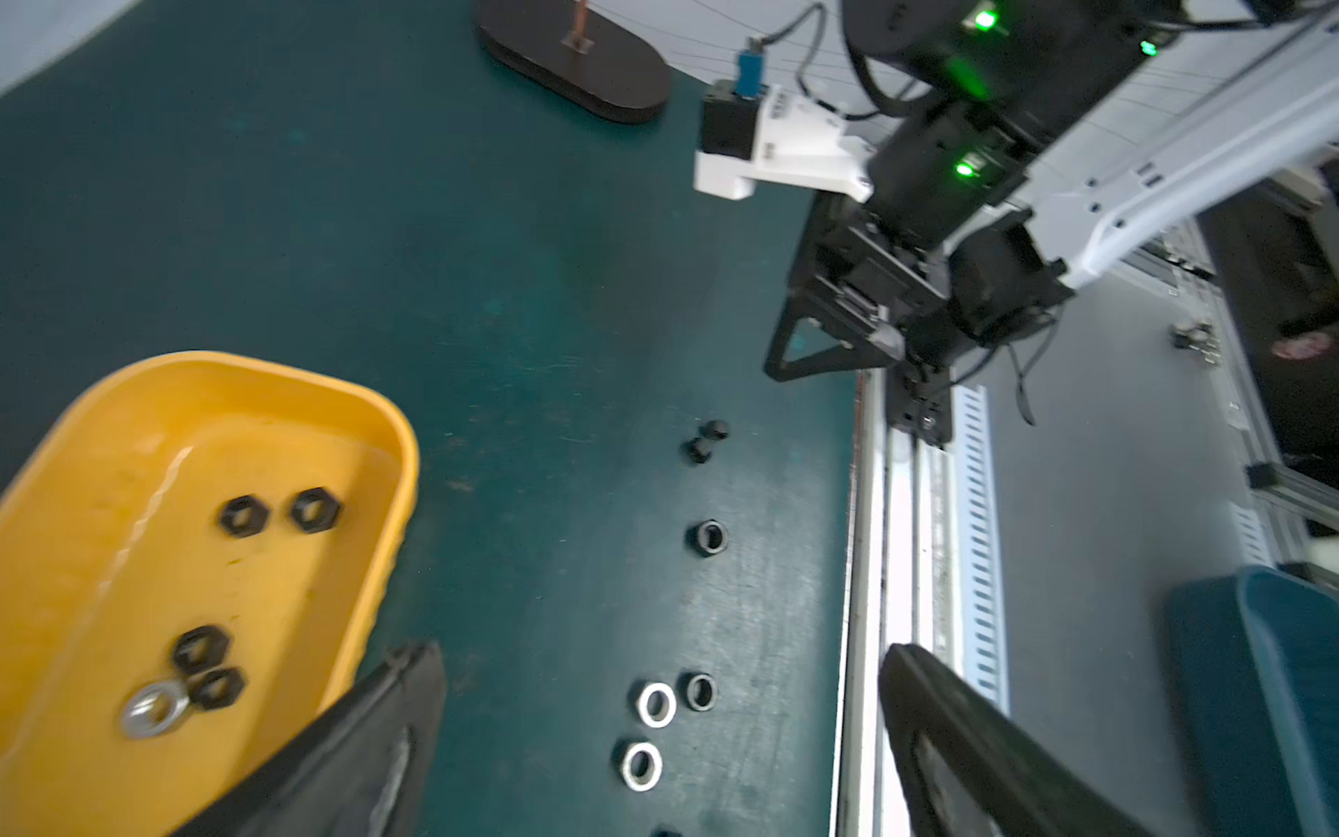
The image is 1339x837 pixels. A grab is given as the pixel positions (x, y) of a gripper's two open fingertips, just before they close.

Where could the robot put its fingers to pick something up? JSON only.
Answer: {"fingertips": [[695, 508], [719, 569]]}

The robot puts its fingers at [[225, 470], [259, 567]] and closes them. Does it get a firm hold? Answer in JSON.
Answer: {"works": true}

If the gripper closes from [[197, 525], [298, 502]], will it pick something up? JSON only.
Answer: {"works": false, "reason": "blocked"}

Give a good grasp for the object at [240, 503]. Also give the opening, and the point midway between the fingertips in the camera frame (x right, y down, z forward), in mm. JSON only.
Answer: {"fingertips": [[221, 555], [273, 481]], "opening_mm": 45, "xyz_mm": [-254, 65, 287]}

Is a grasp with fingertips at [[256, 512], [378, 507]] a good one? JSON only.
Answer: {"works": false, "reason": "blocked"}

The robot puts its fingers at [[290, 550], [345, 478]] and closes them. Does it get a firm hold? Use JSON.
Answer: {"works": true}

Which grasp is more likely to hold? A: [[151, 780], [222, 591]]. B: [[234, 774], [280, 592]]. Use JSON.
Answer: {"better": "A", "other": "slips"}

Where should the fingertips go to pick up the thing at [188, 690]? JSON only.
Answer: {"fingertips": [[140, 773], [232, 597]]}

